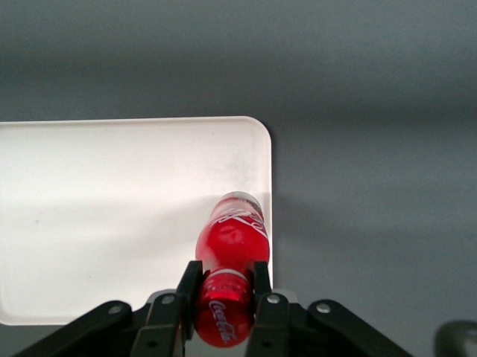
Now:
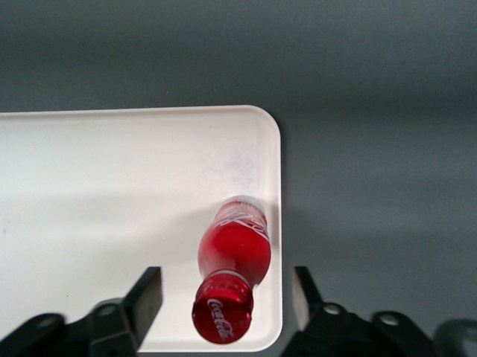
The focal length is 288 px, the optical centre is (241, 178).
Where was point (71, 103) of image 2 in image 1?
[95, 113]
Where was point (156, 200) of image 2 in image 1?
[167, 195]
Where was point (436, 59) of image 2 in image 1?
[401, 77]
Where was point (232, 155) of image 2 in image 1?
[231, 157]
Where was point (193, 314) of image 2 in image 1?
moved
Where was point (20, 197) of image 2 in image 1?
[51, 193]
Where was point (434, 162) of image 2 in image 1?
[401, 163]
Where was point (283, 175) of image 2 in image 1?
[274, 174]
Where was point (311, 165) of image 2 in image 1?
[297, 166]
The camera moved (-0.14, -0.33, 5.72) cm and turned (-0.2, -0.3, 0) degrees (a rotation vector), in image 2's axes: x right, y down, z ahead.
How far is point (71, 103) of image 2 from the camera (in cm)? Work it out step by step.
In image 1: (95, 113)
Lens distortion: small
Corrected for the turn = (95, 113) rotated by (0.2, 0.3, 0) degrees = (97, 112)
Parallax in x = 97 - 71 = 26 px
Pixels from centre = 97 - 241 = -144 px
Depth = (focal length * move right - pixels from centre * move ahead) / parallax = (288 * (-0.14) - (-144) * 5.72) / 26 = (-40.32 - (-823.68)) / 26 = 783.36 / 26 = 30.1 cm
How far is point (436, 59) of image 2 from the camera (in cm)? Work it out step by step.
In image 1: (401, 77)
Lens distortion: small
Corrected for the turn = (401, 77) rotated by (0.2, 0.3, 0) degrees = (403, 76)
Parallax in x = 403 - 436 = -33 px
Pixels from centre = 403 - 241 = 162 px
Depth = (focal length * move right - pixels from centre * move ahead) / parallax = (288 * (-0.14) - 162 * 5.72) / (-33) = (-40.32 - 926.64) / (-33) = -966.96 / (-33) = 29.3 cm
